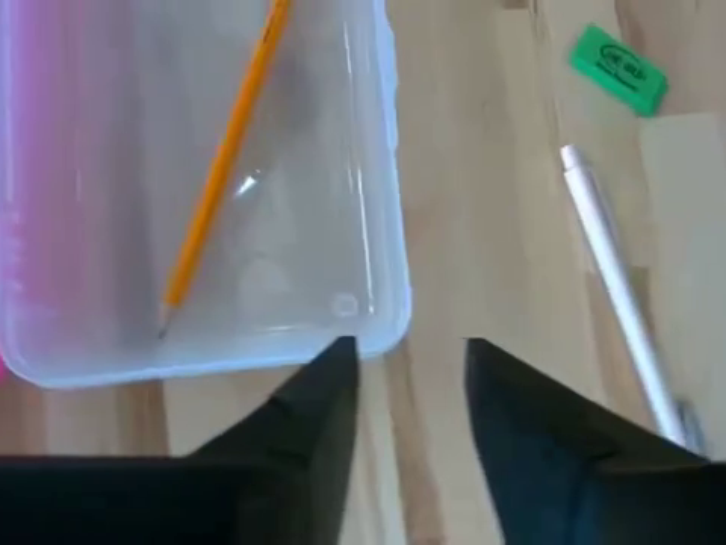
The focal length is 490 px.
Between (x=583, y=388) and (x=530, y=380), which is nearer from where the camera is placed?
(x=530, y=380)

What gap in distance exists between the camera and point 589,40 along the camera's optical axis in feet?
0.692

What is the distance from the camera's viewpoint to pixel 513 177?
204 millimetres

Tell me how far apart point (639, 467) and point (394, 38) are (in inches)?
7.57

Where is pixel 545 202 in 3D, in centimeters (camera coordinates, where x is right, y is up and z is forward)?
(7.7, 3.0, 20.5)

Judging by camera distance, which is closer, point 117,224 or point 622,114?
point 117,224

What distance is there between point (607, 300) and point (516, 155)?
0.072 metres

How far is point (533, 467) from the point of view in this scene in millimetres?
72

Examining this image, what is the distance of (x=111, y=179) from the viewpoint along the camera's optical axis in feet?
0.607

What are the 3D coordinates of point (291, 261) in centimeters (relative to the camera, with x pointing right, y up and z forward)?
(-2.8, 0.4, 19.2)

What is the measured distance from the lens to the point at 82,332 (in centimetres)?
17.8

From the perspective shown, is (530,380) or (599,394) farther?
(599,394)

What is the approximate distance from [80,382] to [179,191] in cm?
7.8

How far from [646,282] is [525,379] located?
6.15 inches

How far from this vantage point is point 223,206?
0.626ft

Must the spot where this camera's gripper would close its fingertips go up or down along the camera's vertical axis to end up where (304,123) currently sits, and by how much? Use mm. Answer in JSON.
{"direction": "up", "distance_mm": 80}

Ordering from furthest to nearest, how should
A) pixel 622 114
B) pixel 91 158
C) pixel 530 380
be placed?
pixel 622 114 → pixel 91 158 → pixel 530 380

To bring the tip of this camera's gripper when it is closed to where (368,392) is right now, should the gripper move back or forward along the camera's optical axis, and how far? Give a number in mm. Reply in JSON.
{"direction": "forward", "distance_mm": 83}

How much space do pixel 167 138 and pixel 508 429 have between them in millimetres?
167

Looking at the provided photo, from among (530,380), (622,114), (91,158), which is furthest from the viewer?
(622,114)

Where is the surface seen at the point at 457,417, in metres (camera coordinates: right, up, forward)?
(0.038, -0.058, 0.195)

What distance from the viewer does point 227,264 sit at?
0.189 m

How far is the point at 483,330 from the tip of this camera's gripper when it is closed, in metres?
0.096

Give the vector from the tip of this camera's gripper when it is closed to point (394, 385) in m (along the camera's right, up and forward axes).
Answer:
(-0.001, -0.025, 0.084)

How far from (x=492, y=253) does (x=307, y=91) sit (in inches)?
3.93

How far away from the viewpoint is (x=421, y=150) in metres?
0.201

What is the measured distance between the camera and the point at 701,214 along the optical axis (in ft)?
0.691
